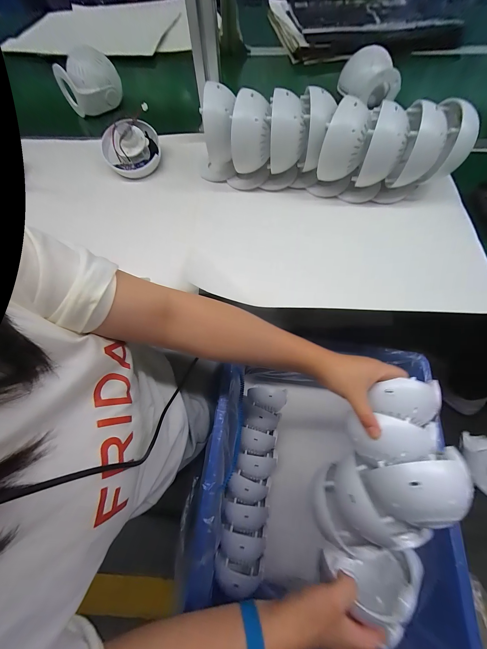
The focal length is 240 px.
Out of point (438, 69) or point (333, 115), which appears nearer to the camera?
point (333, 115)

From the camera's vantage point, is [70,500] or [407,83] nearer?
[70,500]

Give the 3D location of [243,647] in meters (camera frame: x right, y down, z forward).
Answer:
(0.000, 0.355, 0.260)

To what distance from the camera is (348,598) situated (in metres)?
0.282

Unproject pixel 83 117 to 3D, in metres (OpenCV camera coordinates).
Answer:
(-0.393, -0.507, 0.580)

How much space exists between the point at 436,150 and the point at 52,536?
0.624 meters

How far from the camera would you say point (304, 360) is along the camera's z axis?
319mm

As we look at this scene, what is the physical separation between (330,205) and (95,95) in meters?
0.588

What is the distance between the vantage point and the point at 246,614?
0.921 ft

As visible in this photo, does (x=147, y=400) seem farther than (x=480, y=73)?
No

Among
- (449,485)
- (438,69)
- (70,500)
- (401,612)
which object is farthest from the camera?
(438,69)

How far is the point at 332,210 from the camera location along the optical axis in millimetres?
443

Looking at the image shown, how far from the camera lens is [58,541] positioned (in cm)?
17.3

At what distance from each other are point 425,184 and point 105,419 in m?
0.587

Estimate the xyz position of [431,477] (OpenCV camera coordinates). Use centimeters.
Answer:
(20.4, 16.6, 25.7)

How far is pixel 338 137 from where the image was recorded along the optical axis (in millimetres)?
360

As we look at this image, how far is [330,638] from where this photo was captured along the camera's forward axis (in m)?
0.269

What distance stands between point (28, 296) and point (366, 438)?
15.53 inches

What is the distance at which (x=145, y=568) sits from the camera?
2.514 ft

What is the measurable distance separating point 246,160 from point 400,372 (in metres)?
0.418

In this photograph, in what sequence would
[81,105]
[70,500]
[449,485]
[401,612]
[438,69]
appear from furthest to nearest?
[438,69], [81,105], [401,612], [449,485], [70,500]

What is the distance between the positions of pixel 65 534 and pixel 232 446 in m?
0.317

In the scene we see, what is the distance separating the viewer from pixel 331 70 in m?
0.677
